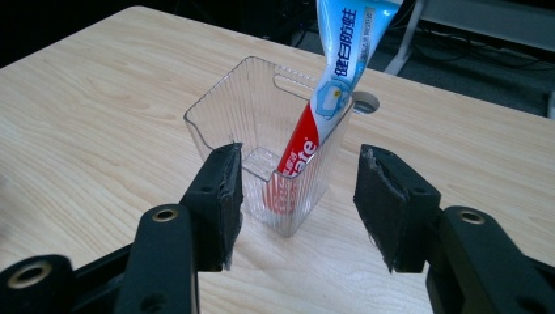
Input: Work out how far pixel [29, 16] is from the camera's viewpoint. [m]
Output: approximately 0.711m
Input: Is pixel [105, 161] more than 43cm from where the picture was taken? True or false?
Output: false
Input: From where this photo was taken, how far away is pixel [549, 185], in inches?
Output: approximately 12.0in
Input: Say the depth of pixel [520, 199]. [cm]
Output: approximately 29.3cm
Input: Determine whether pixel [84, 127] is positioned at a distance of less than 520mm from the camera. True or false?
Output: true
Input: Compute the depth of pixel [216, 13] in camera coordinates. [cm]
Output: approximately 148.2cm
